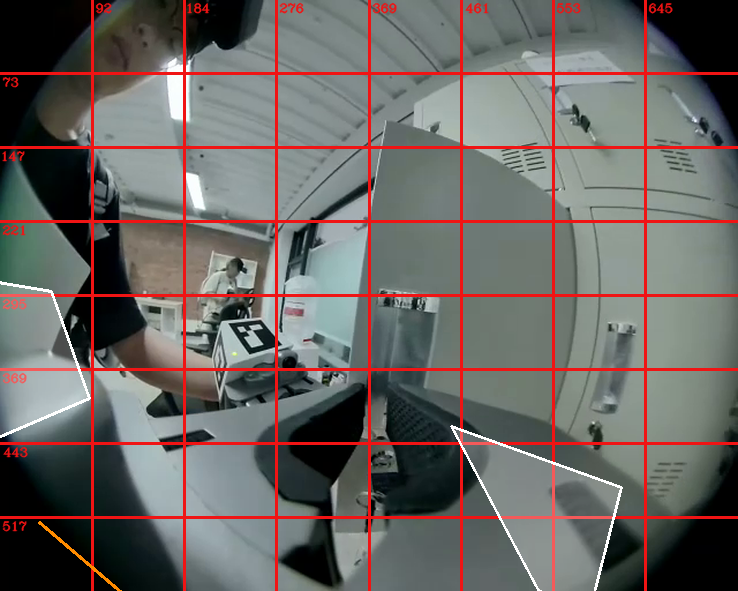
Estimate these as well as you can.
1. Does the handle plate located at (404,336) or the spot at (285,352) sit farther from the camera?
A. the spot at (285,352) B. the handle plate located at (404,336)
A
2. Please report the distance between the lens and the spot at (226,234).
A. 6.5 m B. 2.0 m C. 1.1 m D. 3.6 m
D
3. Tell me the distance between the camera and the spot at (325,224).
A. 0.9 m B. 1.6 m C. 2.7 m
C
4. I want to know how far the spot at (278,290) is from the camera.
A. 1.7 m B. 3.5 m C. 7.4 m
B
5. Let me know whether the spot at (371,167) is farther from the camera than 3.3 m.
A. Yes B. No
B
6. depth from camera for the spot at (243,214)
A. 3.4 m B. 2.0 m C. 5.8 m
A
